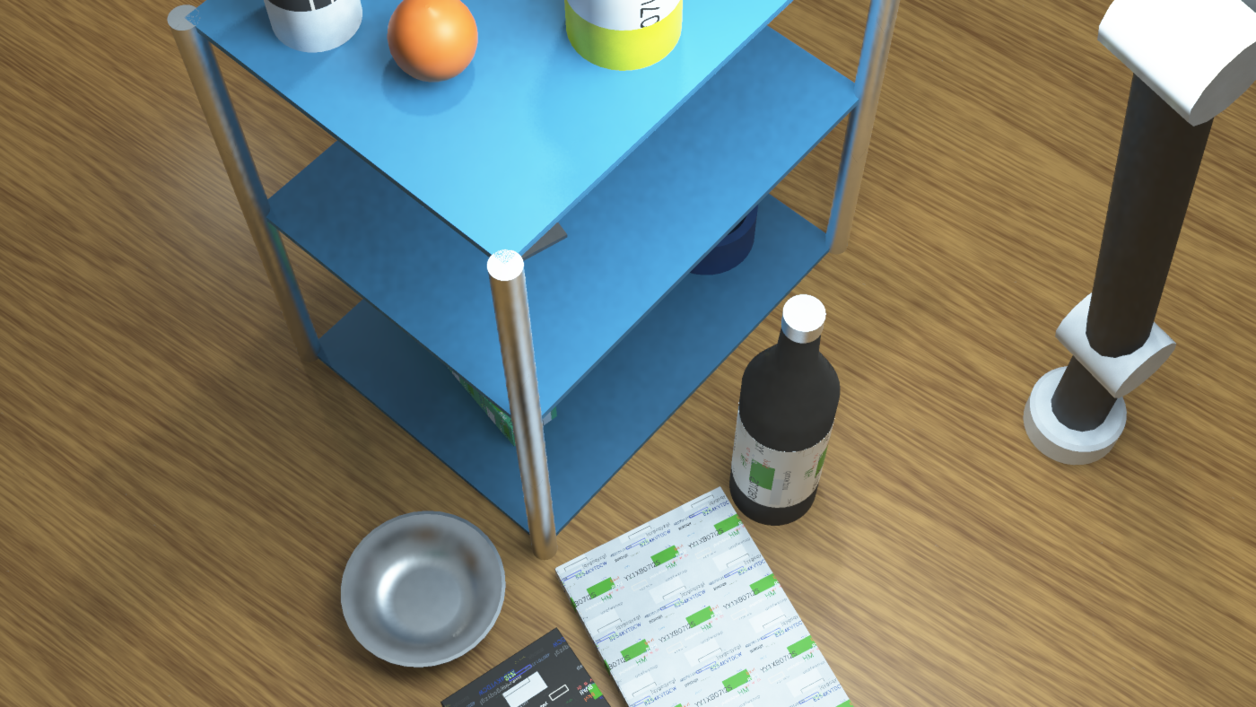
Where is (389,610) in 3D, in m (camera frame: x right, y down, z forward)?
(-0.199, 0.215, 1.341)

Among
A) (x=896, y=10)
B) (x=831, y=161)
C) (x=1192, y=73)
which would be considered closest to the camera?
(x=1192, y=73)

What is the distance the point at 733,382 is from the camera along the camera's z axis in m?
1.445

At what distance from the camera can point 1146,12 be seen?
0.844 m

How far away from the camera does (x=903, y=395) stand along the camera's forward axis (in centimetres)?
143.8

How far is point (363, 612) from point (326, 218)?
329mm

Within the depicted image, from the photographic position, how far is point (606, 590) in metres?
1.333

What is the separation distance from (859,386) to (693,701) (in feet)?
1.089

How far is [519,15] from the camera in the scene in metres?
1.056

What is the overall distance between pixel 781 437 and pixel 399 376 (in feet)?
1.284

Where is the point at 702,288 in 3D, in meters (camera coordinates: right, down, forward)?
(0.068, -0.060, 1.485)

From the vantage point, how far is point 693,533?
1.357 metres

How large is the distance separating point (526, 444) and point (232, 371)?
1.343 feet

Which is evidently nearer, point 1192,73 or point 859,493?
point 1192,73

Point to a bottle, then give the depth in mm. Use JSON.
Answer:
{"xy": [784, 420], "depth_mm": 1209}

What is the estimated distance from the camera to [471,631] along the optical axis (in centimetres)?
132.3

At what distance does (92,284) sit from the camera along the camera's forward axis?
1498mm

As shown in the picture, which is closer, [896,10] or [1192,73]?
[1192,73]
